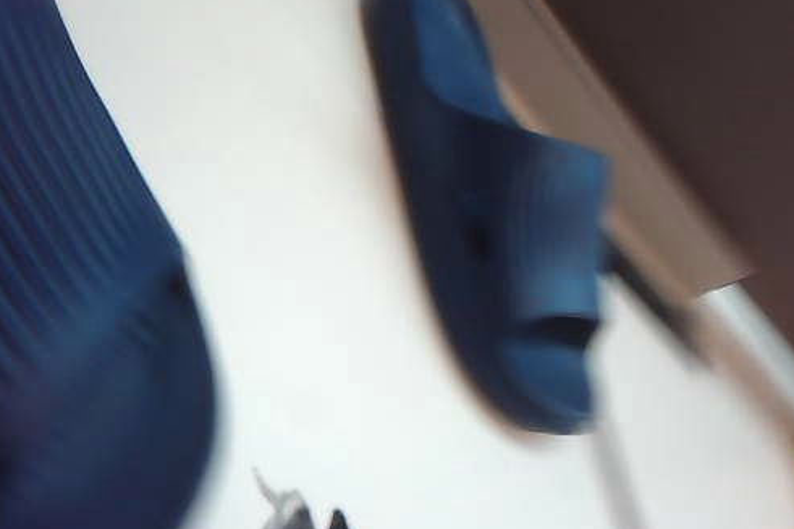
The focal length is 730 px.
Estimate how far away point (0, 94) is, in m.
0.157
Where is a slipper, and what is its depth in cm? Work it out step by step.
Location: (505, 199)
Endpoints: (410, 221), (606, 169)
Span in pixels = sqrt((606 - 410)**2 + (221 - 169)**2) = 203 px
Actual span ~ 11.1 cm
Depth = focal length * actual span / span in pixels = 730 * 11.1 / 203 = 39.9 cm
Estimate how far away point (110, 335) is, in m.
0.177
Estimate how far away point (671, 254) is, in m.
0.689
